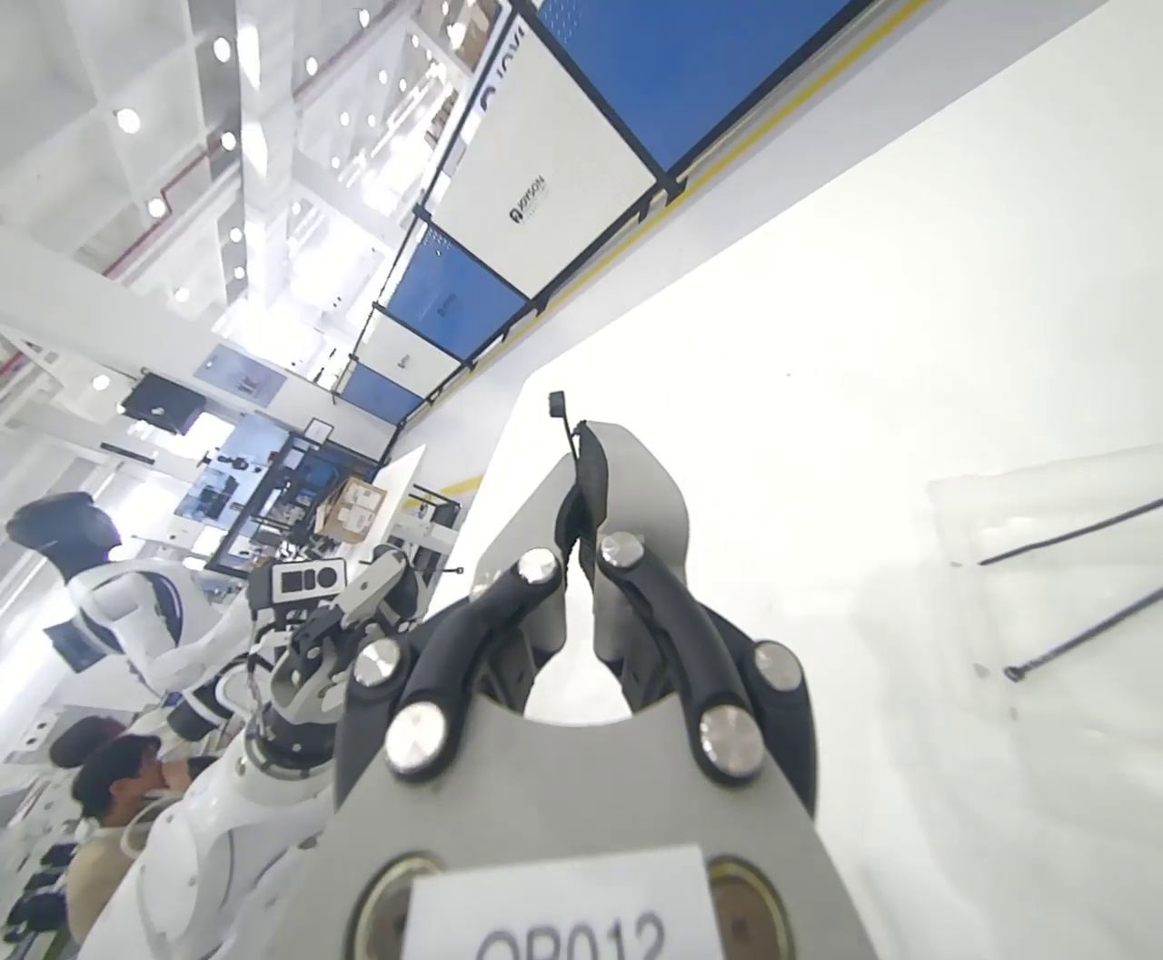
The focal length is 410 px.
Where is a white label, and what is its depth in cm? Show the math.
Location: (623, 905)
Opposite edges: (410, 903), (711, 903)
Size in pixels = 711 - 410 = 301 px
Physical size: about 3.3 cm
Depth = focal length * physical size / size in pixels = 410 * 3.3 / 301 = 4.5 cm
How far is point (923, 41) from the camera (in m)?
1.250
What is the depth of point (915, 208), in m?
0.309
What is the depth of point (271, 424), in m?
4.108
